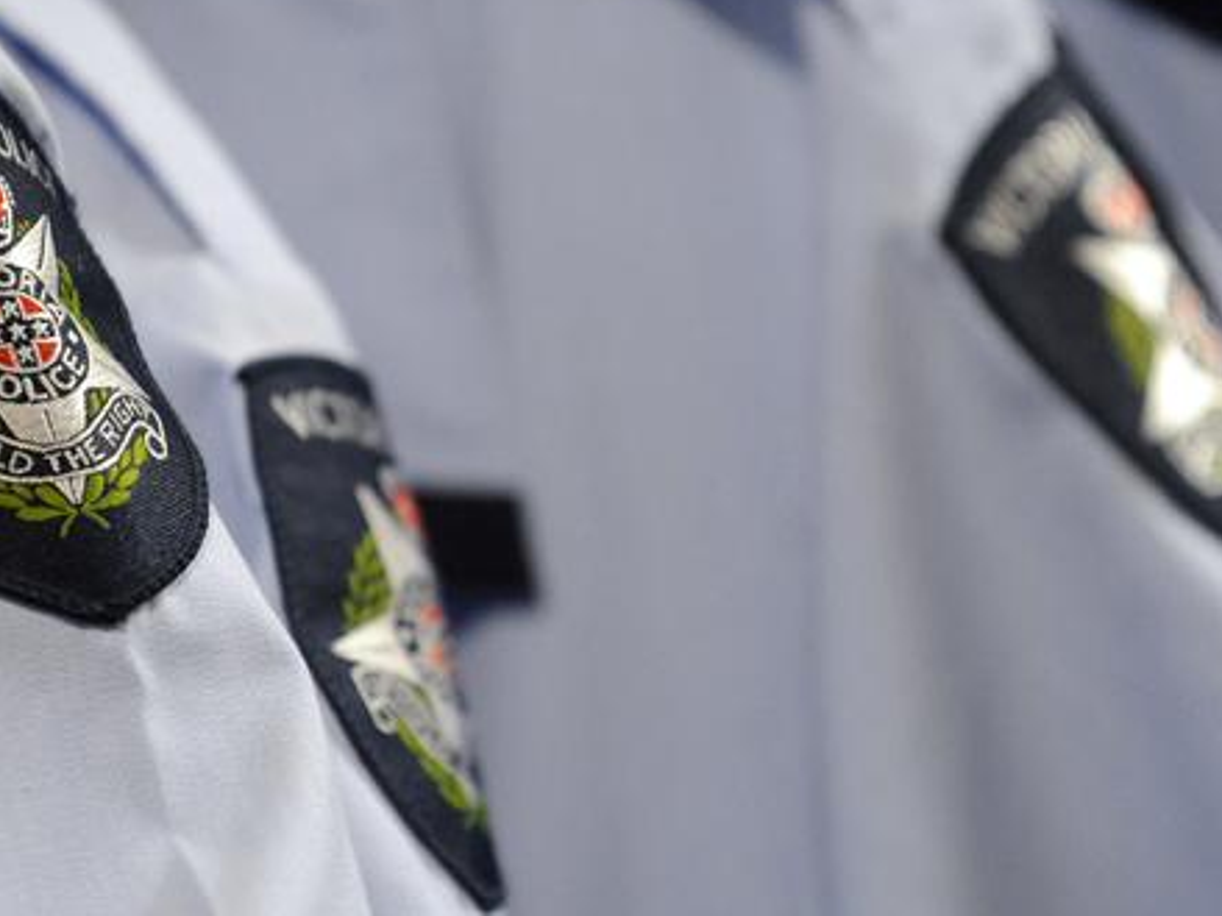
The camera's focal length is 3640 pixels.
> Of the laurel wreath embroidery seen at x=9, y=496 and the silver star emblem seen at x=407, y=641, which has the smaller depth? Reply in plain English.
The laurel wreath embroidery is nearer.
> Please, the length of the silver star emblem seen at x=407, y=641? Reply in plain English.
Estimated 5.7cm.
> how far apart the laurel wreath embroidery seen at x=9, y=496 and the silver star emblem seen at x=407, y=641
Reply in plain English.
Around 11.6cm, point to point.
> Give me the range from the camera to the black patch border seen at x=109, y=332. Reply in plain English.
Its depth is about 59.6cm.
